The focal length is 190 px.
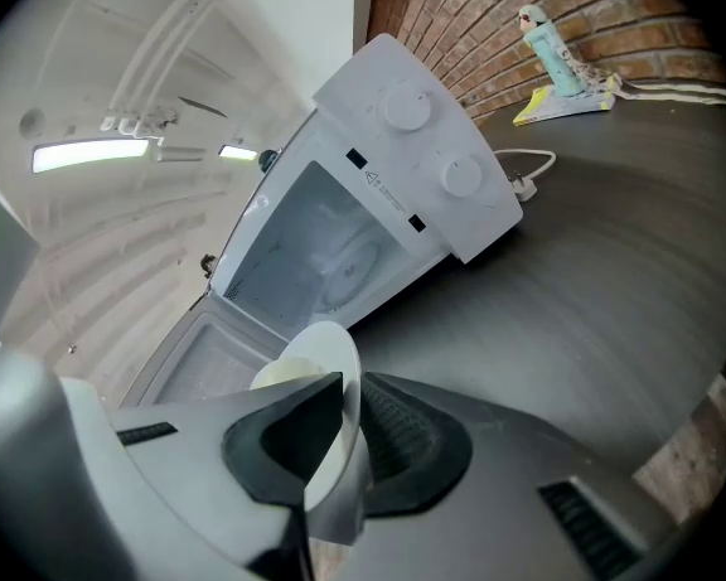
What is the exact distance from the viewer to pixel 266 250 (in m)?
0.438

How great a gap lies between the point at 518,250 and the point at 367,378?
0.220m

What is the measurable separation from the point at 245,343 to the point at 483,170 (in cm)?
41.4

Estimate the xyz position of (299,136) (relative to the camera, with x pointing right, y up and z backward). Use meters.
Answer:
(-0.067, 0.165, -0.161)

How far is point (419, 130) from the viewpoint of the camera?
134 millimetres

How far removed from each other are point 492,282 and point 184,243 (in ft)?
18.993

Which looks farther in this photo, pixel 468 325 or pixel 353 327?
pixel 353 327

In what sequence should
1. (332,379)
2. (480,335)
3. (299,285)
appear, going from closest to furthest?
(332,379) < (480,335) < (299,285)

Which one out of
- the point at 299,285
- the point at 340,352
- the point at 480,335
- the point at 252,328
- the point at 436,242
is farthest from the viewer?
the point at 299,285

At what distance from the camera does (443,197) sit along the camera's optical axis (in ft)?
0.565

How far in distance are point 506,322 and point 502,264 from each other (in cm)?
7.5

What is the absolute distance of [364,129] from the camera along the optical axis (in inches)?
5.37

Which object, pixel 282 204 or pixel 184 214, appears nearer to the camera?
pixel 282 204

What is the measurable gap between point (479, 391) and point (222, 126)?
350.5 centimetres

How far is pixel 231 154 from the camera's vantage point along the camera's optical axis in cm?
236.1

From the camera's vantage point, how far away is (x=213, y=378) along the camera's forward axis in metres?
0.235

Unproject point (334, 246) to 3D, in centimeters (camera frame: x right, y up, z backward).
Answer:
(-8.0, 12.6, -52.6)

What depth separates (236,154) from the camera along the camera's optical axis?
8.147 feet

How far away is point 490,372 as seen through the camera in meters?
0.143

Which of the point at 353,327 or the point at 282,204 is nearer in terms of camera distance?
the point at 282,204

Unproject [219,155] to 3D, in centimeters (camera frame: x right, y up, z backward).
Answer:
(-229.3, 216.4, -216.0)

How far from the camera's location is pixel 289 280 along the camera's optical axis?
0.478m

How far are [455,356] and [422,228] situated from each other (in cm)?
15.2
